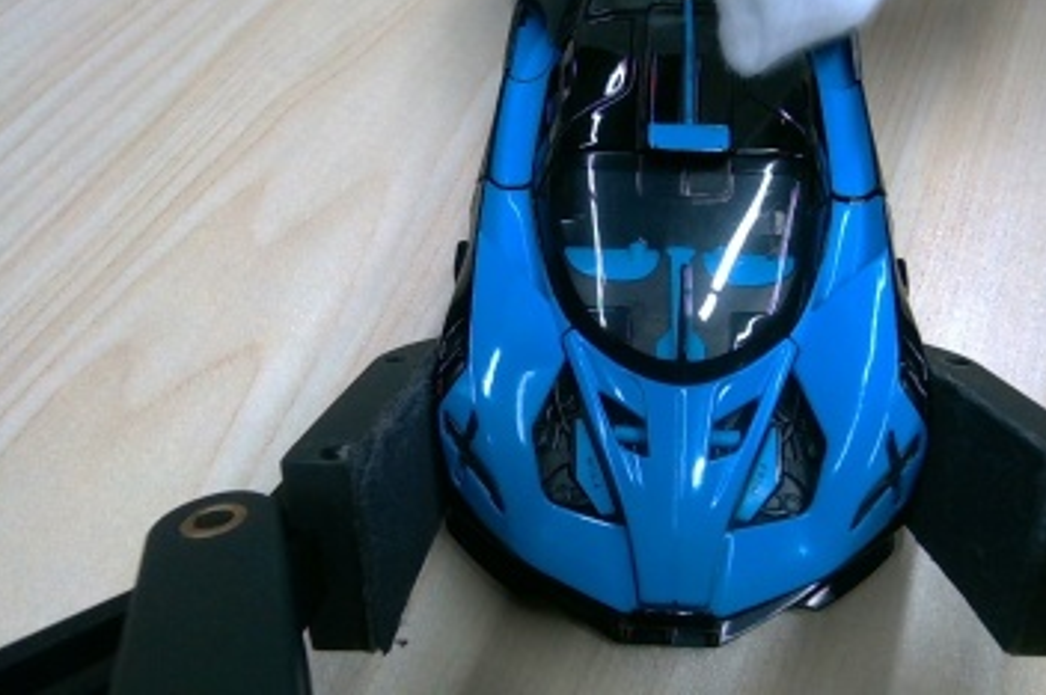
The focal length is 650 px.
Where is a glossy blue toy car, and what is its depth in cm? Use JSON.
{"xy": [681, 372], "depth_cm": 8.0}
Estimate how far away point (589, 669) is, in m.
0.092
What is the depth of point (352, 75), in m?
0.143
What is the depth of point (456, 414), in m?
0.079
